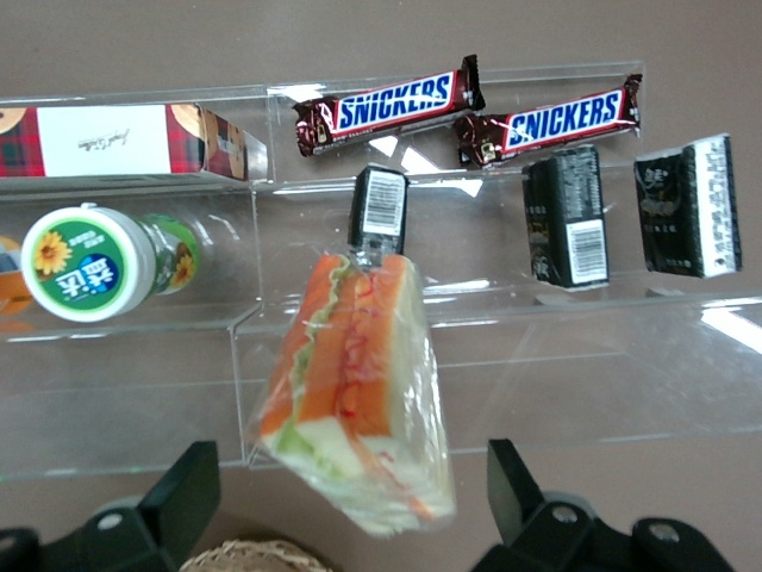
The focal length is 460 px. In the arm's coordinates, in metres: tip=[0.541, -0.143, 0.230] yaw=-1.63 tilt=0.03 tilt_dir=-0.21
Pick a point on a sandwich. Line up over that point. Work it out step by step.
Sandwich: pixel (354, 393)
Going straight down, the gripper lands at: (357, 444)
Gap right in the image ≈ 0.000 m
Gap up in the image ≈ 0.020 m
Image right, in the arm's axes = (cos(yaw), sin(yaw)) = (cos(-1.63), sin(-1.63)) = (-0.059, -0.998)
Image up, in the arm's axes = (-sin(yaw), cos(yaw)) = (0.998, -0.059)
Move = gap right × image right + gap up × image up = 0.000 × (-0.059, -0.998) + 0.020 × (0.998, -0.059) = (0.020, -0.001) m
Goal = tip + move = (0.541, -0.143) + (0.020, -0.001) = (0.561, -0.144) m
Distance to move = √(0.020² + (-0.001)²) = 0.02002 m
Lined up to begin with (within 0.02 m)? 0.02002 ≥ 0.02, so no
